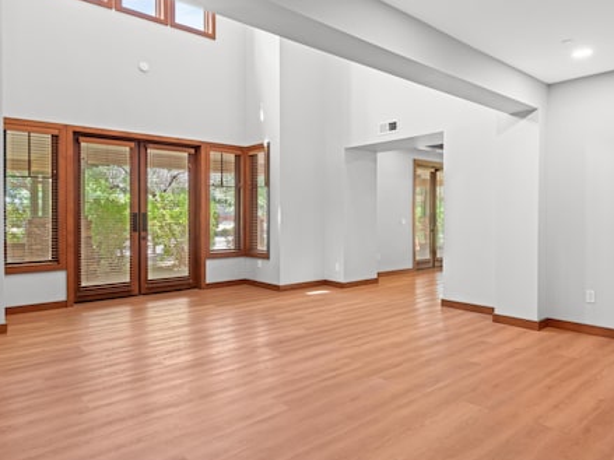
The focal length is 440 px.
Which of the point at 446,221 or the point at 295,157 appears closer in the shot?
the point at 446,221

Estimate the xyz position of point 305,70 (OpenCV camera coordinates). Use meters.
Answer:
(0.00, -2.70, 7.48)

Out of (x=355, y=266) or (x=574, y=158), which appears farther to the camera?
(x=355, y=266)

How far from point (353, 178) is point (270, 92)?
6.45 ft

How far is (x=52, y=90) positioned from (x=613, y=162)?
6.88 metres

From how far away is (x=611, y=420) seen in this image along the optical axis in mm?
2547

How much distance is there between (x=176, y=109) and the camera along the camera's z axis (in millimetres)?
7334

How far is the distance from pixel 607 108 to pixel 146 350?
202 inches

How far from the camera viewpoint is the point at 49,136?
625cm

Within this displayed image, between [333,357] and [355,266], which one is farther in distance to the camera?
[355,266]

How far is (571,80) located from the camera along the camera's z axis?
4472 mm

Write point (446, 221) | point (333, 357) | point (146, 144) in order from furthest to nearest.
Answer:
point (146, 144)
point (446, 221)
point (333, 357)

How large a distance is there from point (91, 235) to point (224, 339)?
3224mm

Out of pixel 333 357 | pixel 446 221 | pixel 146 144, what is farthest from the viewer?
pixel 146 144

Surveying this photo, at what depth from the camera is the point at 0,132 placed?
4920 millimetres

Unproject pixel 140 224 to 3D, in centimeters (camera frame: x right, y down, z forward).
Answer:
(-252, -9, 714)

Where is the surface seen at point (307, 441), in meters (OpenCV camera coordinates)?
(0.01, 1.17, 2.49)

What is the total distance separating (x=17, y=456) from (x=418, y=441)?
2102 millimetres

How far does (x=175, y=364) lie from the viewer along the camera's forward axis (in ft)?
12.7

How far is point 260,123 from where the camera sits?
7675 mm

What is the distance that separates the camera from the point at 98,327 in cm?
521

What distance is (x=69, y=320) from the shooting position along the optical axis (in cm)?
558

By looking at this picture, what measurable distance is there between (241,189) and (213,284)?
1.73 meters
